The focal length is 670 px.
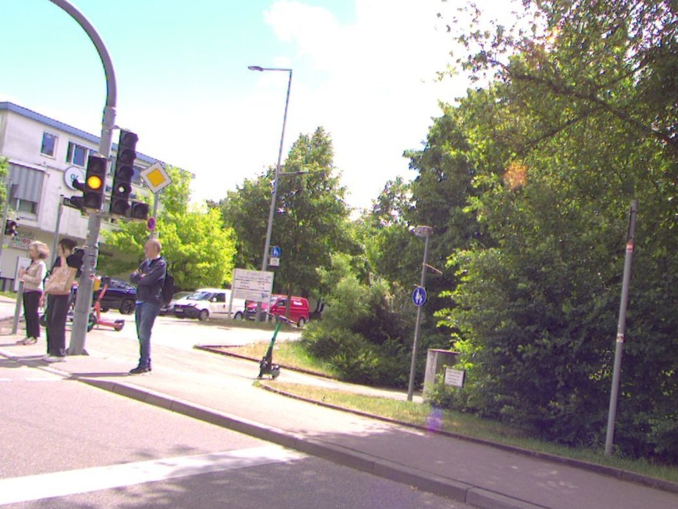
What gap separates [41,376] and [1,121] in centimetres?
3865

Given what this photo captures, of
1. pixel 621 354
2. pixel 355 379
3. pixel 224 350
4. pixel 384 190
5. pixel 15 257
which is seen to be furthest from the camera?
pixel 15 257

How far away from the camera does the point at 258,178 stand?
2831 cm

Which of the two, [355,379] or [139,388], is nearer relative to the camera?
[139,388]

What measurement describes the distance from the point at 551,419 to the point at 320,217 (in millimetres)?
20879

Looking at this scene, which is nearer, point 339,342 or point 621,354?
point 621,354

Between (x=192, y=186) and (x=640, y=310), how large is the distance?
1770 inches

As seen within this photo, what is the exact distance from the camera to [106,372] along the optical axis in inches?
404

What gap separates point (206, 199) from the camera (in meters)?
61.9

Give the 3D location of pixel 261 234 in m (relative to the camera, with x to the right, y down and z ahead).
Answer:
(-3.12, -0.76, 28.83)

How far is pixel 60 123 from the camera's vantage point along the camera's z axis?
151ft

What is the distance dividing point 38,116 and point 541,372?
4265 cm

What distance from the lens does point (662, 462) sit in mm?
7935

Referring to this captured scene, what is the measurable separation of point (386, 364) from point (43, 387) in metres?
13.3

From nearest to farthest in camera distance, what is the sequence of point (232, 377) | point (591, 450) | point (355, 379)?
point (591, 450) → point (232, 377) → point (355, 379)

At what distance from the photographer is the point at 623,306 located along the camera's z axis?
853 centimetres

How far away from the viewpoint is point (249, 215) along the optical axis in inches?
1122

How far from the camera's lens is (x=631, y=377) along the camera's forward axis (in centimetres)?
811

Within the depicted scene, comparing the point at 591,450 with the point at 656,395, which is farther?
the point at 656,395

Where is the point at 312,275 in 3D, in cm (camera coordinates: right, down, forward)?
(-100, 82, 2770)

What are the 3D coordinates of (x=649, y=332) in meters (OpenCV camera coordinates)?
(3.86, 0.92, 7.78)

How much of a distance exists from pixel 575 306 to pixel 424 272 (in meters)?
15.7

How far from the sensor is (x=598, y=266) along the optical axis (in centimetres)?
926
